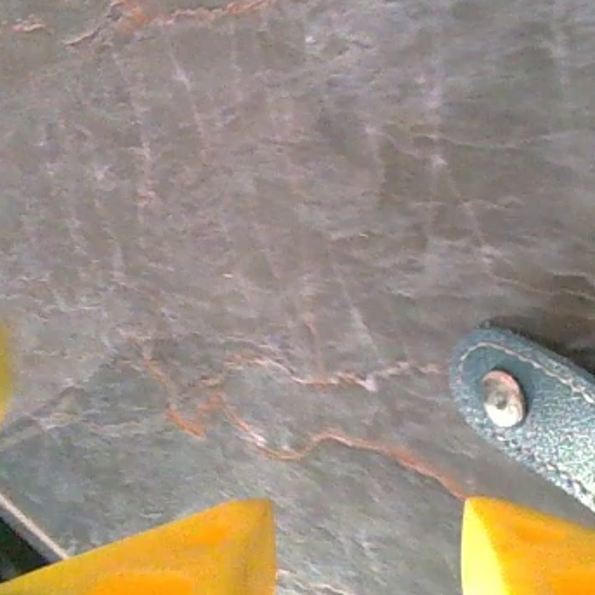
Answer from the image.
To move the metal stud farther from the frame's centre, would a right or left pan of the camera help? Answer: left
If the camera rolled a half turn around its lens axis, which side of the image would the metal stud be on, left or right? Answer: left
